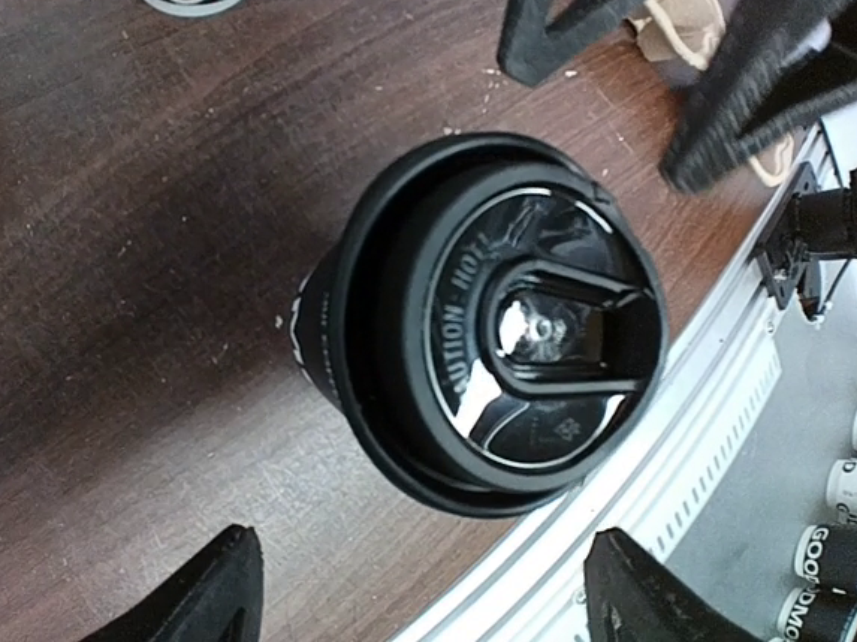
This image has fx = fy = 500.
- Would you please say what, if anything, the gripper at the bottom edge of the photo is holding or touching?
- Nothing, as far as visible
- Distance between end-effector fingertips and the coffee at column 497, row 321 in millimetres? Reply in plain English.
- From the end effector fingertips to the coffee at column 497, row 321 it is 50mm.
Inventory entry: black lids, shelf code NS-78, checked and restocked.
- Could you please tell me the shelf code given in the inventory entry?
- The shelf code is NS-78.
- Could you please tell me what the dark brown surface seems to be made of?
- It seems to be made of wood, or something with a wood-grain finish.
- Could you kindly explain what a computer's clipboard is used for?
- It temporarily holds copied or cut data so that it can be pasted elsewhere.
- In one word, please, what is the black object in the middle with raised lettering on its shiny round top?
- Cup
